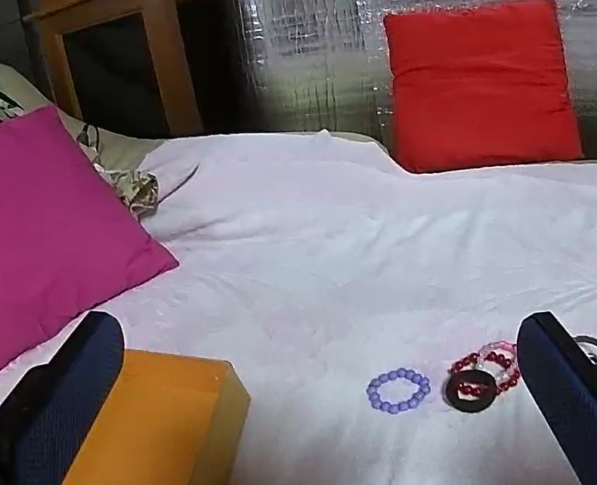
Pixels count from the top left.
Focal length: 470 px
Q: Find the distance between point column 418, row 400 and the camera. Give it in centimeters.
A: 40.1 centimeters
Q: depth of point column 41, row 264 relative to point column 324, row 456, how much more
Give it in centimeters.
A: 18.9 centimeters
Q: Between point column 239, row 316 and point column 511, row 60, what's closest to the camera?
A: Point column 239, row 316
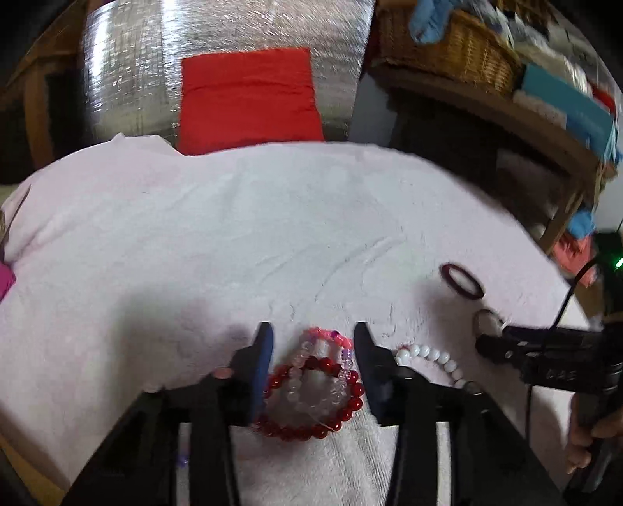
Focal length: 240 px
Q: Find the distance between point column 462, row 201 and the camera. Give it in centimeters.
A: 37.1 centimeters
Q: depth of point column 162, row 183 relative to point column 278, row 383, how much more
Give it in centimeters.
A: 18.1 centimeters
Q: Between point column 475, row 313 and point column 234, row 439, what's closest to the camera?
A: Point column 234, row 439
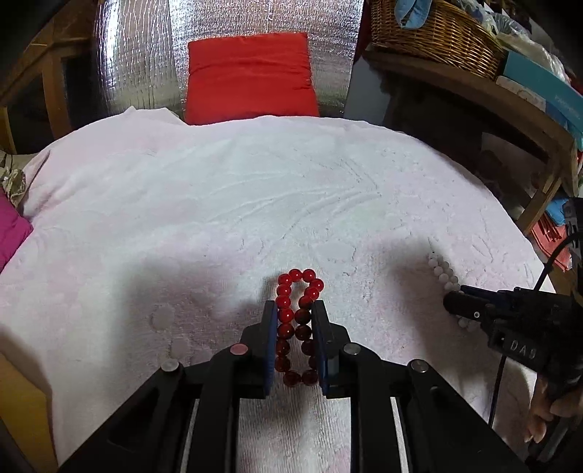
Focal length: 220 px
Q: Find the distance between point column 222, row 147 and the camera. Give it in centimeters.
A: 32.1 centimeters
Q: depth of point column 422, row 259 relative to point column 246, row 413, how much more
Give it in centimeters.
A: 8.8 centimeters
Q: Between point column 136, row 107 and point column 151, row 126, what's closest to the camera?
A: Point column 151, row 126
